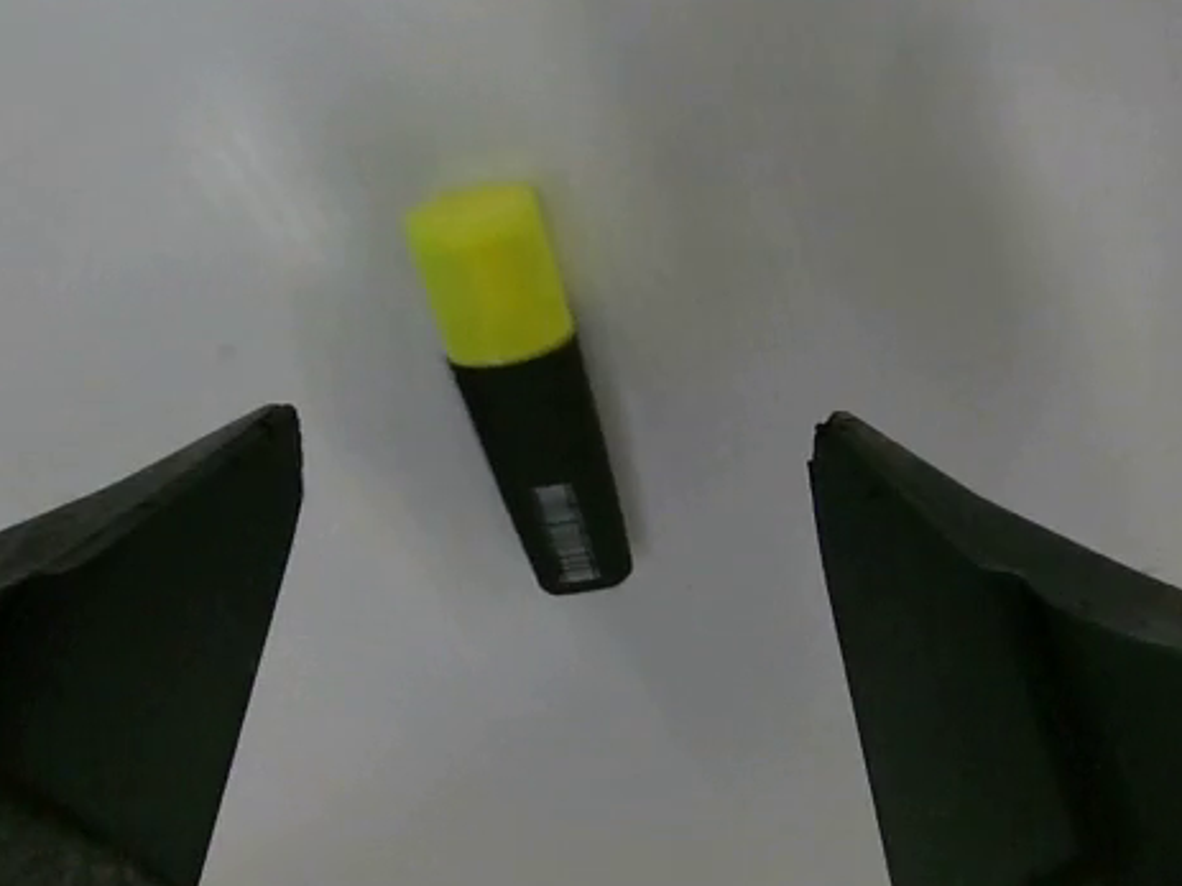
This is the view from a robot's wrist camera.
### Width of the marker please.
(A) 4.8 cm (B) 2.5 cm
(B) 2.5 cm

